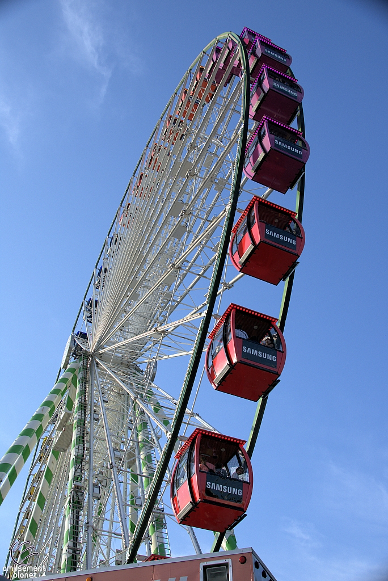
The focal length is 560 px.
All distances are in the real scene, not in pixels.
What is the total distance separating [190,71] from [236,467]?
1123 cm

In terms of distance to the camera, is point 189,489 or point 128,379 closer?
point 189,489

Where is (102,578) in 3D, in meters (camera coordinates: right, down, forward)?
(-0.97, 3.08, 6.00)

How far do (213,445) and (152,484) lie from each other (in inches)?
55.1

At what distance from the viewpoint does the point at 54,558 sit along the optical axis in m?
14.0

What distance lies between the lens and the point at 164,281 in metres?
14.6

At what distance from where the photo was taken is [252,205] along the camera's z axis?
12.5 m

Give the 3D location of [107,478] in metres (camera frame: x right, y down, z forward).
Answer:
(-2.42, 5.24, 15.69)

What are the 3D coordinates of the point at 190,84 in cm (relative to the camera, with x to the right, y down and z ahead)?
(-9, -564, 1534)

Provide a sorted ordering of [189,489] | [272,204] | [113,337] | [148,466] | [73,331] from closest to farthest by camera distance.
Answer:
[189,489]
[272,204]
[148,466]
[113,337]
[73,331]

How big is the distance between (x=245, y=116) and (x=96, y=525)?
35.3 feet

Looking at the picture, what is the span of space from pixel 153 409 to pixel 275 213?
6715mm

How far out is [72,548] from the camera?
11836 mm

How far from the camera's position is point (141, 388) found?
16.4 m

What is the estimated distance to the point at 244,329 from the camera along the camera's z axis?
1120cm

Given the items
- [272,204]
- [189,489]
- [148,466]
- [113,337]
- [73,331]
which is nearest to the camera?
[189,489]

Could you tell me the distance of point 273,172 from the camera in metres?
13.4

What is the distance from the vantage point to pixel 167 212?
14219 millimetres

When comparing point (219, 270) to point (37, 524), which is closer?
point (219, 270)

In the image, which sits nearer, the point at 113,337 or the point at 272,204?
the point at 272,204

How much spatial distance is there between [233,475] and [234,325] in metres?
2.84

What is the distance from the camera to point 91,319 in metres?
21.3

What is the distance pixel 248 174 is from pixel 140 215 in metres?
3.45
